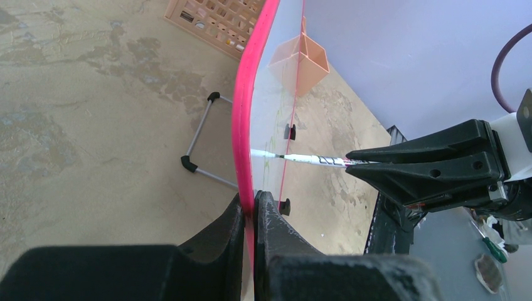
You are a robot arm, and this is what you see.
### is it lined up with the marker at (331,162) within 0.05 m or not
no

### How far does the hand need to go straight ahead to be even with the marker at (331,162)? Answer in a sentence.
The approach-axis offset between the TCP and the marker at (331,162) is 10.5 cm.

